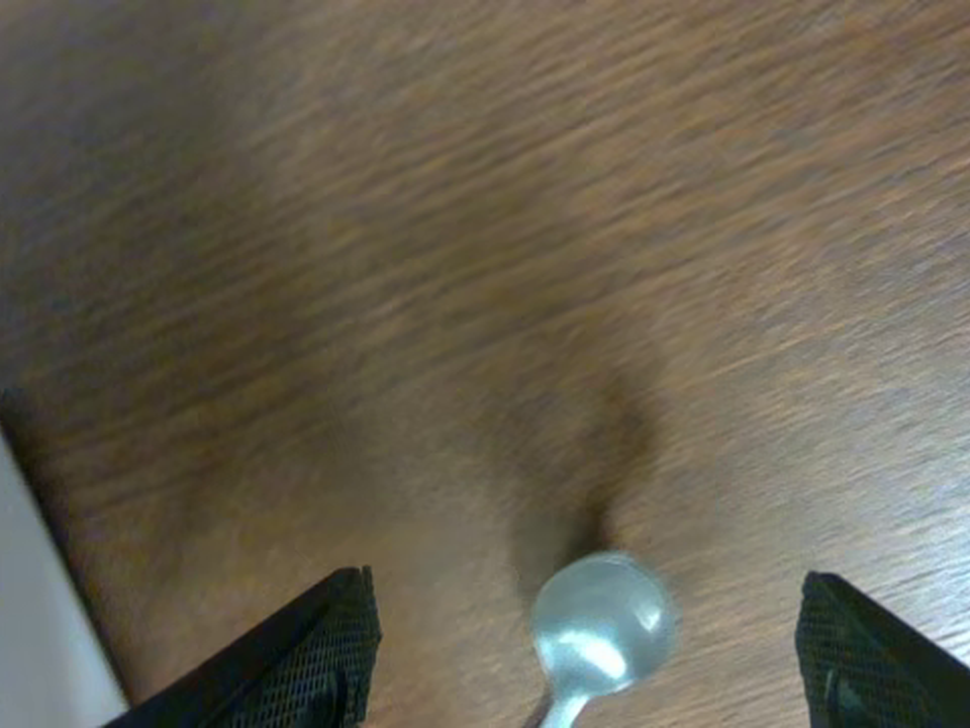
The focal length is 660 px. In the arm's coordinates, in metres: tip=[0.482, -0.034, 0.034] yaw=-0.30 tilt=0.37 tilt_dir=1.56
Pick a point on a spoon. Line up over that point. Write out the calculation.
Spoon: at (607, 617)
Spot straight below the gripper: (602, 517)
Gap right in the picture ≈ 0.002 m
Gap up in the picture ≈ -0.015 m
Picture right, in the arm's axes = (cos(yaw), sin(yaw)) = (cos(-0.30), sin(-0.30)) = (0.955, -0.296)
Picture up, in the arm's axes = (-sin(yaw), cos(yaw)) = (0.296, 0.955)
Move = gap right · picture right + gap up · picture up = 0.002 · (0.955, -0.296) + (-0.015) · (0.296, 0.955) = (-0.003, -0.015) m
Target = tip + move = (0.482, -0.034) + (-0.003, -0.015) = (0.479, -0.049) m
Distance to move = √((-0.003)² + (-0.015)²) = 0.015 m
Already lined up (within 0.02 m)? 0.015 < 0.02, so yes
